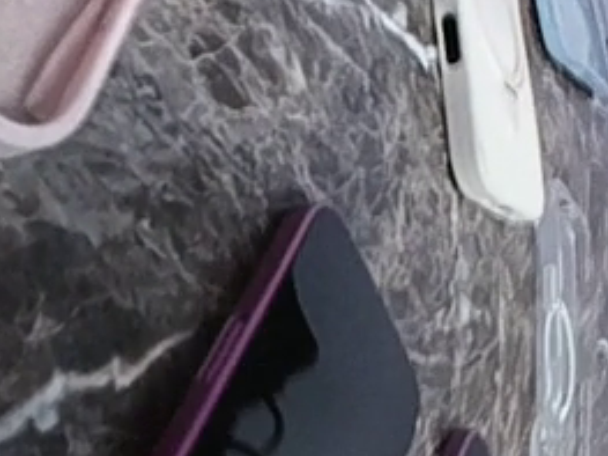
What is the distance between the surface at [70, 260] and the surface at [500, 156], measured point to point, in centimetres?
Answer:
about 18.8 cm
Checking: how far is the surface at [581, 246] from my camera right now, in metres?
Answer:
about 0.421 m
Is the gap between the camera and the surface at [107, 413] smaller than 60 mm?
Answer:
no
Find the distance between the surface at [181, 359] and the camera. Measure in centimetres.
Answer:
about 14.0 cm
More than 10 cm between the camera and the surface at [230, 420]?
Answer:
yes
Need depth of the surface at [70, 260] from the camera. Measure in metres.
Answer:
about 0.121 m
